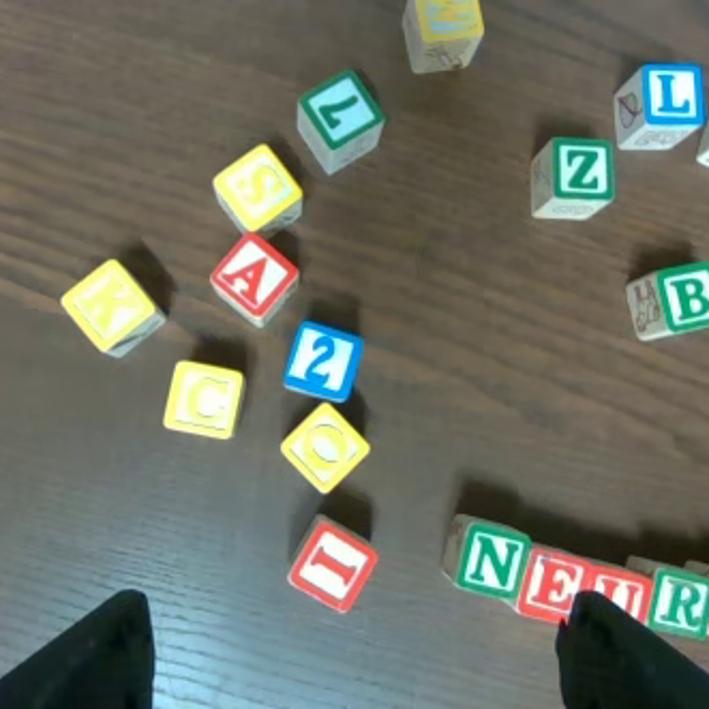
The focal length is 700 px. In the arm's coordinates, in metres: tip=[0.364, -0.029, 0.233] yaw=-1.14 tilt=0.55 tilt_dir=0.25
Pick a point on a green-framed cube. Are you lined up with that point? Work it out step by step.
Green-framed cube: pixel (339, 121)
Going straight down, the gripper lands at: (292, 500)
Gap right in the picture ~ 0.017 m
Gap up in the picture ~ 0.174 m
Picture right, in the arm's axes = (cos(yaw), sin(yaw)) = (cos(-1.14), sin(-1.14)) = (0.418, -0.909)
Picture up, in the arm's axes = (-sin(yaw), cos(yaw)) = (0.909, 0.418)
Move = gap right * picture right + gap up * picture up = 0.017 * (0.418, -0.909) + 0.174 * (0.909, 0.418) = (0.165, 0.057) m
New position = tip + move = (0.364, -0.029) + (0.165, 0.057) = (0.529, 0.028) m
Distance to move = sqrt(0.165**2 + 0.057**2) = 0.175 m
Lined up (within 0.02 m)? 0.175 >= 0.02, so no
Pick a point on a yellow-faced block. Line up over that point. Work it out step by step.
Yellow-faced block: pixel (326, 448)
Going straight down, the gripper lands at: (292, 500)
Gap right in the picture ~ 0.014 m
Gap up in the picture ~ 0.026 m
Picture right, in the arm's axes = (cos(yaw), sin(yaw)) = (cos(-1.14), sin(-1.14)) = (0.418, -0.909)
Picture up, in the arm's axes = (-sin(yaw), cos(yaw)) = (0.909, 0.418)
Move = gap right * picture right + gap up * picture up = 0.014 * (0.418, -0.909) + 0.026 * (0.909, 0.418) = (0.029, -0.002) m
New position = tip + move = (0.364, -0.029) + (0.029, -0.002) = (0.393, -0.031) m
Distance to move = sqrt(0.029**2 + (-0.002)**2) = 0.029 m
Lined up already (within 0.02 m)? 0.029 >= 0.02, so no
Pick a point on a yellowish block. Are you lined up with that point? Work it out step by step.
Yellowish block: pixel (258, 191)
Going straight down, the gripper lands at: (292, 500)
Gap right in the picture ~ -0.018 m
Gap up in the picture ~ 0.139 m
Picture right, in the arm's axes = (cos(yaw), sin(yaw)) = (cos(-1.14), sin(-1.14)) = (0.418, -0.909)
Picture up, in the arm's axes = (-sin(yaw), cos(yaw)) = (0.909, 0.418)
Move = gap right * picture right + gap up * picture up = -0.018 * (0.418, -0.909) + 0.139 * (0.909, 0.418) = (0.119, 0.074) m
New position = tip + move = (0.364, -0.029) + (0.119, 0.074) = (0.483, 0.045) m
Distance to move = sqrt(0.119**2 + 0.074**2) = 0.140 m
Lined up (within 0.02 m)? 0.140 >= 0.02, so no
